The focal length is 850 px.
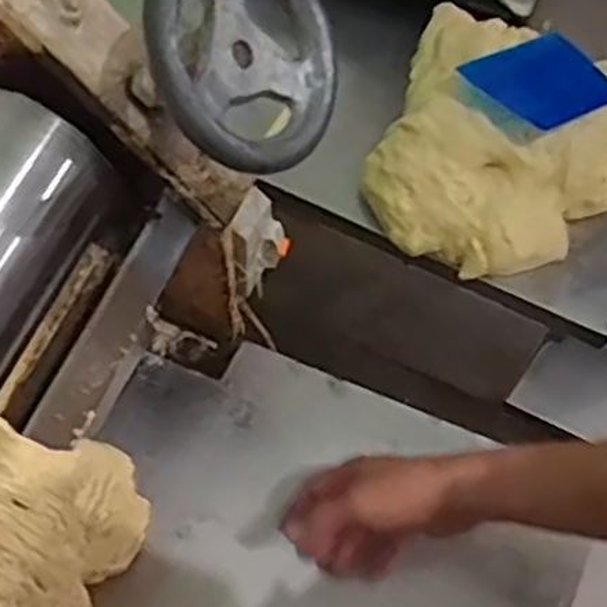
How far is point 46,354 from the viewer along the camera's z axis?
590 millimetres

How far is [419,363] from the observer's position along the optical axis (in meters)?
0.987

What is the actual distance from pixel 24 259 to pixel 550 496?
371 millimetres

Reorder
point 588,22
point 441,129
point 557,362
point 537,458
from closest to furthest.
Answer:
point 537,458 < point 441,129 < point 588,22 < point 557,362

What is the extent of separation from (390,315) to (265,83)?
1.713ft

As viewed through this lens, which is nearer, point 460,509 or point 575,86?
point 460,509

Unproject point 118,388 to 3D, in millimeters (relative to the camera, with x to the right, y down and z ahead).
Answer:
(-168, 78, 779)

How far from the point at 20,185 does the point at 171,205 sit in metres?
0.093

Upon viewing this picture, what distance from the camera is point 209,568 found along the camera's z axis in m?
0.729

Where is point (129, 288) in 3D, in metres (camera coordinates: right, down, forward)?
(-0.108, -0.009, 0.540)

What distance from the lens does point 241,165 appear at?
1.482 feet

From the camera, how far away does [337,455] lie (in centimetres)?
77.2

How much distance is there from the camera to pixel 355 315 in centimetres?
98.0

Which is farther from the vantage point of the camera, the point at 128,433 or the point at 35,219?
the point at 128,433

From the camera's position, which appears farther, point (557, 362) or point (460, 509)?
point (557, 362)

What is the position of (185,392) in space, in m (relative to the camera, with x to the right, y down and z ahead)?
(-0.110, 0.083, 0.794)

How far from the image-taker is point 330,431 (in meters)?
0.780

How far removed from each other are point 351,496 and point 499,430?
1.435 feet

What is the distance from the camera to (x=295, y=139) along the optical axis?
471 mm

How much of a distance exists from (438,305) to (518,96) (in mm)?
280

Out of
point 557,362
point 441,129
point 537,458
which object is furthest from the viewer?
point 557,362

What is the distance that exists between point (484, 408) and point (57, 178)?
0.617 m

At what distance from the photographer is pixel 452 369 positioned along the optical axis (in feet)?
3.206
